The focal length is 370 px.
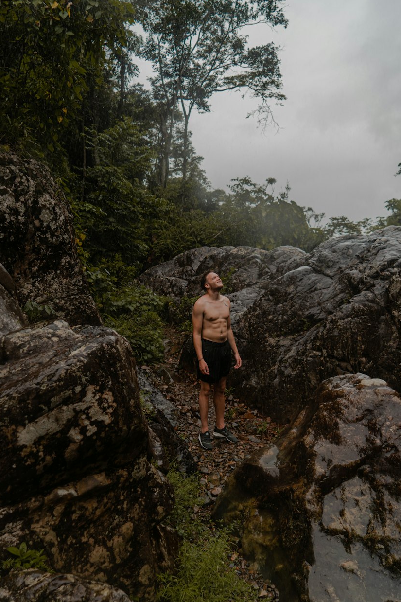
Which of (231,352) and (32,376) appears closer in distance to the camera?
(32,376)

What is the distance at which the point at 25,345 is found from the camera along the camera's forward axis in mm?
2554

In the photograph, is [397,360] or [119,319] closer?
[397,360]

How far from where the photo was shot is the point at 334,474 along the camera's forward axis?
11.6 feet

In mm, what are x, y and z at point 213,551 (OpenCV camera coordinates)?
(108, 2099, 3027)

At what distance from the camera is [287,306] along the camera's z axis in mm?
7360

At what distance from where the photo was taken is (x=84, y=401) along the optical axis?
7.70 feet

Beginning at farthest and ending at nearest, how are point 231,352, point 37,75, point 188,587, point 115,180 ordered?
point 115,180, point 231,352, point 37,75, point 188,587

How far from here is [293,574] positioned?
3086 millimetres

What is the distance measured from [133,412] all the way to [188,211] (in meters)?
19.3

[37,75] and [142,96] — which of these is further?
[142,96]

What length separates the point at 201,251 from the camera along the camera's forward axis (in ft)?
49.6

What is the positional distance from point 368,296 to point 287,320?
5.03 feet

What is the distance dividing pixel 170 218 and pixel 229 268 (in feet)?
17.9

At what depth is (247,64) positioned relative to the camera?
20.5 metres

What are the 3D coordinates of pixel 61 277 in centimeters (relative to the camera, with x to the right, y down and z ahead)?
(-179, -30, 471)

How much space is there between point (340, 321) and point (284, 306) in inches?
55.2

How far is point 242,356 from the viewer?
24.3ft

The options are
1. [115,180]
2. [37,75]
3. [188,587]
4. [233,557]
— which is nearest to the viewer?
[188,587]

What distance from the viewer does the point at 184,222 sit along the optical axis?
1753 cm

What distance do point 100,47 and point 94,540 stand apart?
205 inches

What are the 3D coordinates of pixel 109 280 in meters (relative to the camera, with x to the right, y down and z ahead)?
(-1.97, -0.44, 7.85)

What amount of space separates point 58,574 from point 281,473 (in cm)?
247
